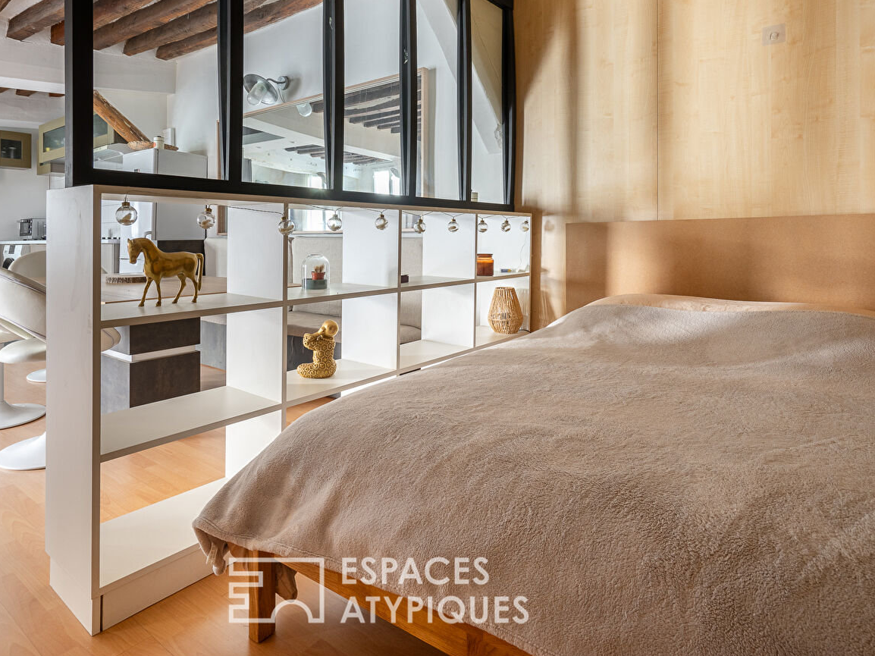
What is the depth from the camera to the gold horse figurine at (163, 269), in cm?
184.8
